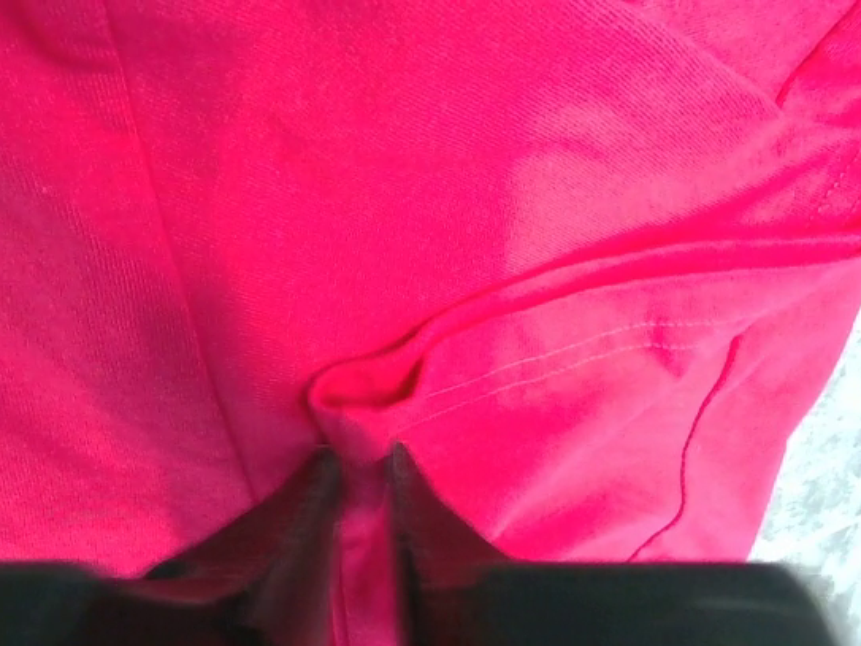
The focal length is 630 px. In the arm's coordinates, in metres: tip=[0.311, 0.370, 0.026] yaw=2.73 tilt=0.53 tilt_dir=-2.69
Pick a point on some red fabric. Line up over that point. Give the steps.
Red fabric: pixel (549, 245)
Where the gripper would land: (361, 454)
Offset right in the picture ~ 0.044 m
Offset up in the picture ~ 0.047 m
Picture right, in the arm's axes = (cos(yaw), sin(yaw)) = (cos(2.73), sin(2.73)) = (-0.916, 0.400)
Picture up, in the arm's axes = (-sin(yaw), cos(yaw)) = (-0.400, -0.916)
Move = offset right * picture right + offset up * picture up = 0.044 * (-0.916, 0.400) + 0.047 * (-0.400, -0.916) = (-0.059, -0.025) m
Target = tip + move = (0.311, 0.370) + (-0.059, -0.025) = (0.252, 0.345) m
Distance to move = sqrt((-0.059)**2 + (-0.025)**2) = 0.064 m
Already lined up (within 0.02 m)? 0.064 >= 0.02, so no
